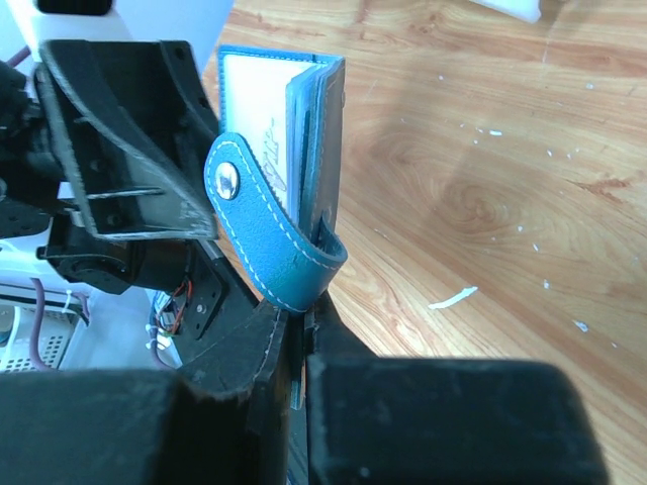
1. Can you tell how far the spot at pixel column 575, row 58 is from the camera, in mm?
Its depth is about 244 millimeters.
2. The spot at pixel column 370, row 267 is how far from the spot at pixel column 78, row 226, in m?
Best guess: 0.289 meters.
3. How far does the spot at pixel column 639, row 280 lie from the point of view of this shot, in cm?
Somewhere near 19.8 centimeters.
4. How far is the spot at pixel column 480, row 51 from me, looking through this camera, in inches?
I'd say 11.6 inches.
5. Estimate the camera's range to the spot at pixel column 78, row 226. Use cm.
The depth is 41.4 centimeters.
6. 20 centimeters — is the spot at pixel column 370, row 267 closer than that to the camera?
no
